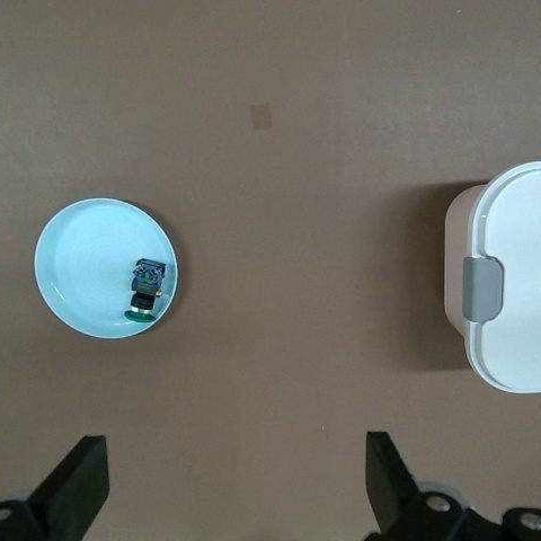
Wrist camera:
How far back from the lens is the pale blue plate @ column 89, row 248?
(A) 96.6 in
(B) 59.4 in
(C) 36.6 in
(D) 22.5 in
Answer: D
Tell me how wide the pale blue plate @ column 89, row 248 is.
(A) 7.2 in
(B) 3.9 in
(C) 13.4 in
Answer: A
